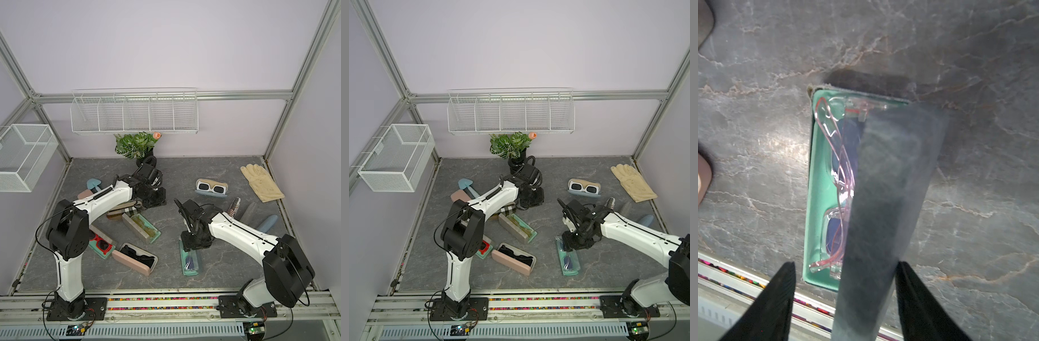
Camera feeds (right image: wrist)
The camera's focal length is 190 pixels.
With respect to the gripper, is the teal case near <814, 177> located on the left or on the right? left
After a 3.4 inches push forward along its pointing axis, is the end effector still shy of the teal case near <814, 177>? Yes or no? no
